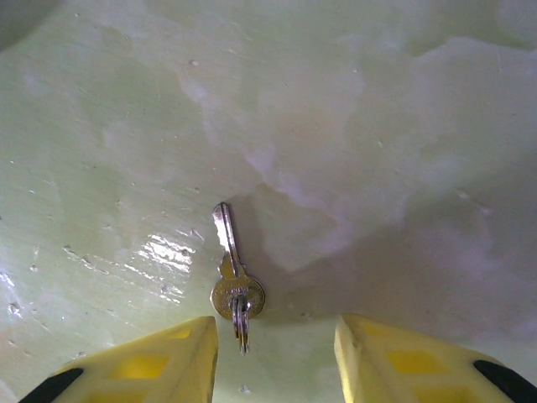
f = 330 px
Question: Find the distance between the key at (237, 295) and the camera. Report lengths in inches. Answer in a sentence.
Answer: The camera is separated from the key at (237, 295) by 3.7 in.

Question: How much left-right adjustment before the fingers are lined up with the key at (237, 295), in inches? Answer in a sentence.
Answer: The side-to-side move that centers the gripper on the key at (237, 295) is 0.4 in left.

